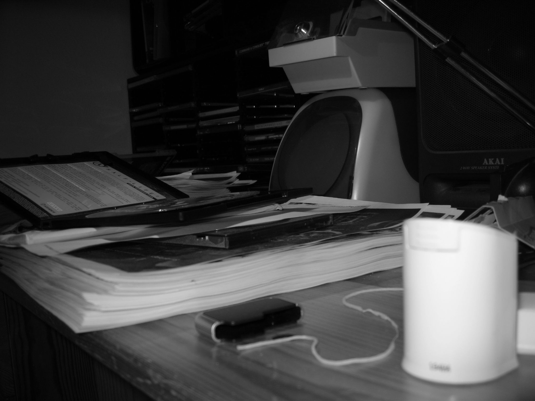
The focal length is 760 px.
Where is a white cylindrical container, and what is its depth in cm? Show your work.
Position in the image: (459, 301)
Edges: (454, 221), (464, 383)
Apparent size = √((464 - 454)² + (383 - 221)²) = 162 px
True size ≈ 10.3 cm
Distance = focal length × true size / apparent size = 760 × 10.3 / 162 = 48.3 cm
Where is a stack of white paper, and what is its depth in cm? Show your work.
Position in the image: (205, 183)
Edges: (158, 177), (255, 182)
Apparent size = √((255 - 158)² + (182 - 177)²) = 97 px
True size ≈ 16.2 cm
Distance = focal length × true size / apparent size = 760 × 16.2 / 97 = 126.9 cm
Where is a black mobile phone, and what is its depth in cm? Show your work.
Position in the image: (246, 319)
Edges: (196, 328), (301, 308)
Apparent size = √((301 - 196)² + (328 - 308)²) = 107 px
True size ≈ 8.3 cm
Distance = focal length × true size / apparent size = 760 × 8.3 / 107 = 59.0 cm
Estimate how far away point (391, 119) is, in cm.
149.5
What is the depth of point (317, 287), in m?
0.72
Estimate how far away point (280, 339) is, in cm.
57.4
